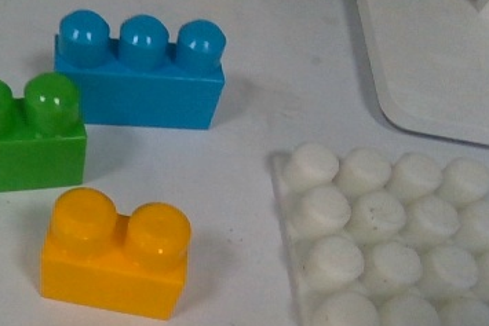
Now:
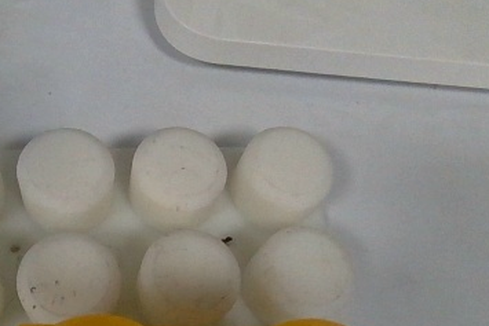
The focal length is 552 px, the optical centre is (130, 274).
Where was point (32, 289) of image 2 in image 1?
[371, 209]
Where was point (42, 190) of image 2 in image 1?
[364, 171]
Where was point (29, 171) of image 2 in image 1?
[356, 162]
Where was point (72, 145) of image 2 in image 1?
[373, 153]
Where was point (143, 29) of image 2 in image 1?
[369, 112]
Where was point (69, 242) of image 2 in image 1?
[381, 193]
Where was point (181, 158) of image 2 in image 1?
[422, 165]
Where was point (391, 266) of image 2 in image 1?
out of view
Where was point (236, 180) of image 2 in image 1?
[444, 180]
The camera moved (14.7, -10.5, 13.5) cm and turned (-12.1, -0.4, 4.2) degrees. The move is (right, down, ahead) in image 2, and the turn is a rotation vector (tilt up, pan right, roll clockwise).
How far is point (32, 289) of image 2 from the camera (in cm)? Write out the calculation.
In image 1: (371, 209)
Lens distortion: small
With the camera's turn undone = (371, 209) rotated by (12.1, 0.4, -4.2) degrees = (378, 66)
Disparity in x = 378 - 32 = 346 px
Pixels from centre = 378 - 130 = 248 px
Depth = (focal length * move right - pixels from centre * move ahead) / disparity = (552 * 14.7 - 248 * 13.5) / 346 = (8114.4 - 3348) / 346 = 4766.4 / 346 = 13.8 cm
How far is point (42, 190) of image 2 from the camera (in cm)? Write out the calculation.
In image 1: (364, 171)
Lens distortion: small
With the camera's turn undone = (364, 171) rotated by (12.1, 0.4, -4.2) degrees = (372, 24)
Disparity in x = 372 - 42 = 330 px
Pixels from centre = 372 - 130 = 242 px
Depth = (focal length * move right - pixels from centre * move ahead) / disparity = (552 * 14.7 - 242 * 13.5) / 330 = (8114.4 - 3267) / 330 = 4847.4 / 330 = 14.7 cm
